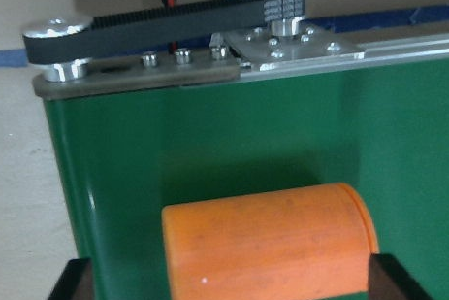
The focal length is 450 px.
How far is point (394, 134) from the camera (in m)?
0.204
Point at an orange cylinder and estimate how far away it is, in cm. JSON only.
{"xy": [284, 248], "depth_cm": 17.6}
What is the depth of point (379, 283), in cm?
13.4
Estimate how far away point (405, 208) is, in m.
0.221
